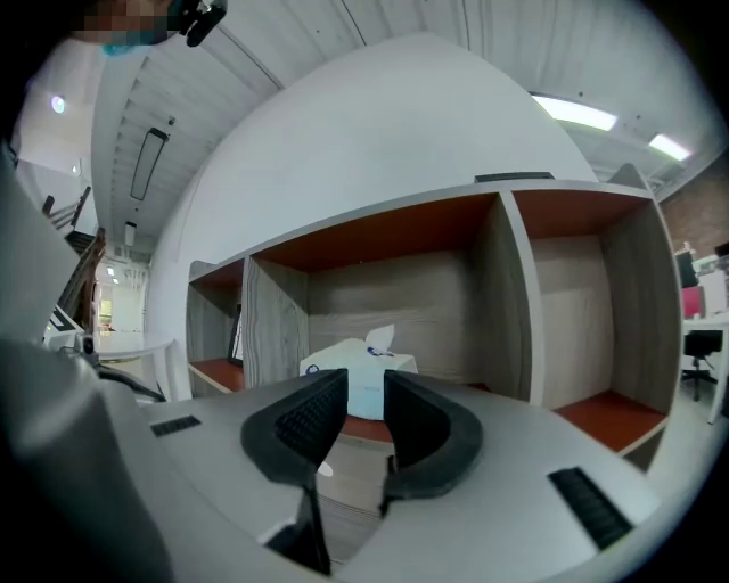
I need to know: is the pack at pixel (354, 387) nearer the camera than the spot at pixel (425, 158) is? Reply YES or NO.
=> YES.
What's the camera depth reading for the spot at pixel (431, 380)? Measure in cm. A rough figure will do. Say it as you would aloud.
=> Nine centimetres.
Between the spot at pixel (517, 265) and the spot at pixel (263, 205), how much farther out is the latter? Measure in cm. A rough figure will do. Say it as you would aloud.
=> Thirty-three centimetres.
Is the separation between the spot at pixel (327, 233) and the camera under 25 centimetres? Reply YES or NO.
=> YES.
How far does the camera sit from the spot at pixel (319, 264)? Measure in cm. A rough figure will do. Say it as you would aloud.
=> Twenty-nine centimetres.
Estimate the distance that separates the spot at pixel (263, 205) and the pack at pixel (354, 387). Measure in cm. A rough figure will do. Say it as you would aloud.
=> Fifty-three centimetres.
